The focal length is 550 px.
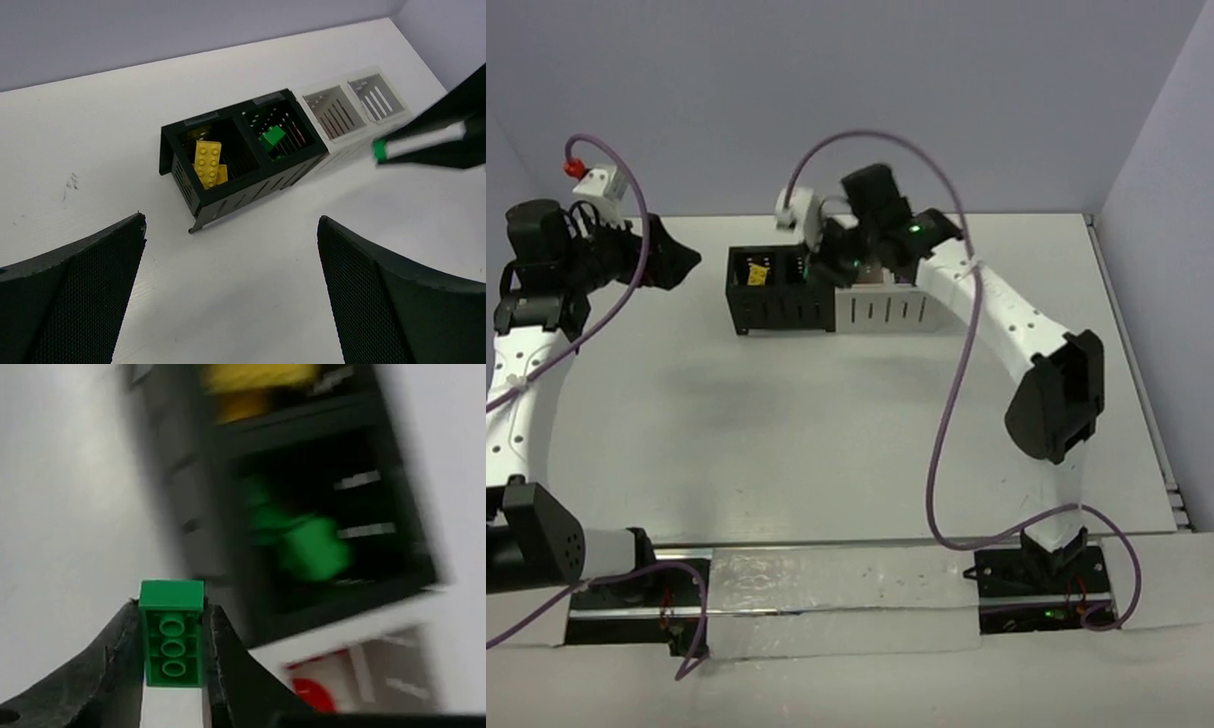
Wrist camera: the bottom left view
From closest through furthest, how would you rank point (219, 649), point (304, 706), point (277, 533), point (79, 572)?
point (304, 706) → point (219, 649) → point (277, 533) → point (79, 572)

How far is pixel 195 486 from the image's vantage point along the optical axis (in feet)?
0.833

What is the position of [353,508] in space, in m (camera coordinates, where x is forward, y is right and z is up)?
(0.309, 0.061, 0.021)

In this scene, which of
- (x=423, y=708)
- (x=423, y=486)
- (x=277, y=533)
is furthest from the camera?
(x=423, y=486)

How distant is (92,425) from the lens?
14.22 inches

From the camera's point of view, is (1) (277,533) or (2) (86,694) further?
(1) (277,533)

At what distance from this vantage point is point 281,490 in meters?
0.342

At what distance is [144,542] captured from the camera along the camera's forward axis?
1.204 ft

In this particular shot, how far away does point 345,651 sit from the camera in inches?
14.43

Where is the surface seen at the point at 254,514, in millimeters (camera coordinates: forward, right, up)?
(327, 6, 19)

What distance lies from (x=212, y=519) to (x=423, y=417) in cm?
25.3

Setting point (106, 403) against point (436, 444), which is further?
point (436, 444)

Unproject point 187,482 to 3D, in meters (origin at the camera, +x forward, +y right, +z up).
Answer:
(0.268, -0.028, 0.031)

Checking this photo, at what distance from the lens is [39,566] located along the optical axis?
0.347m

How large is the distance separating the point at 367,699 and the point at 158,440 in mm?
209

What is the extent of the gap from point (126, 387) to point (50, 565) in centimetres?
13.0

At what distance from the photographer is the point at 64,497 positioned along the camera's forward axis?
354 mm

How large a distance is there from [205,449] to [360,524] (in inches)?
4.17

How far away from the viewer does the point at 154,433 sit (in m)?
0.314

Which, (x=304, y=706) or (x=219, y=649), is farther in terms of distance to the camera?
(x=219, y=649)

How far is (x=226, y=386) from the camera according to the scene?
1.025 ft

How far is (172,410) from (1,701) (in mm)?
220

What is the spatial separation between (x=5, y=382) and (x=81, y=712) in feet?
1.089
